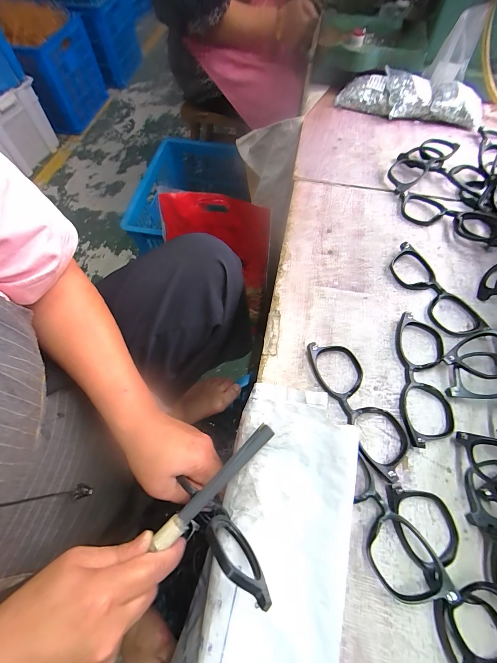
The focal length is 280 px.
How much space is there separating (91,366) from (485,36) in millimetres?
741

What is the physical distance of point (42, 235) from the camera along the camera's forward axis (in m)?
0.224

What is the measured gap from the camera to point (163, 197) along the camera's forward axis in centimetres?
68.9

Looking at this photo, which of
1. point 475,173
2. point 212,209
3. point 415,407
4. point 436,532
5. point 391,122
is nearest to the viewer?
point 436,532

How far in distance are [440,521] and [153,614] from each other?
0.460 m

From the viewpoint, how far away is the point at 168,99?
177.9cm

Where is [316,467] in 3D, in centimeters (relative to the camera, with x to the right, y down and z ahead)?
(6.0, 12.0, 24.8)

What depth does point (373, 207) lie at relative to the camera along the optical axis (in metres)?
0.402

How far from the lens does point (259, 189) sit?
635 millimetres

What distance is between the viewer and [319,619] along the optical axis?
0.207 metres

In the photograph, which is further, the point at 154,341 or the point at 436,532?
the point at 154,341

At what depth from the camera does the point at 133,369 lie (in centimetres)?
29.5

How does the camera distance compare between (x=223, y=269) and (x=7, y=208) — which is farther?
(x=223, y=269)

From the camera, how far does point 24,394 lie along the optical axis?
0.192 m

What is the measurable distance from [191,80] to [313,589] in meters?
1.199

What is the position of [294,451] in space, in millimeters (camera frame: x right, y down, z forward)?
(42, 110, 256)

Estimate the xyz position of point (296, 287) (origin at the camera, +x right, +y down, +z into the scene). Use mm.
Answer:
(59, -55, 346)

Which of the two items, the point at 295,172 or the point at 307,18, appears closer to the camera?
the point at 295,172

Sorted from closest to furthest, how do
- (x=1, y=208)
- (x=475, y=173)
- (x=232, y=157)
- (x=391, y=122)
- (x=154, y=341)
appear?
(x=1, y=208) < (x=154, y=341) < (x=475, y=173) < (x=391, y=122) < (x=232, y=157)

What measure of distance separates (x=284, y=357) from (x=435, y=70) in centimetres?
60.8

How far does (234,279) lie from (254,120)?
2.618 ft

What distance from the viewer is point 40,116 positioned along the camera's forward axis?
147.1 cm

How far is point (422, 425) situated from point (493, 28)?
598 mm
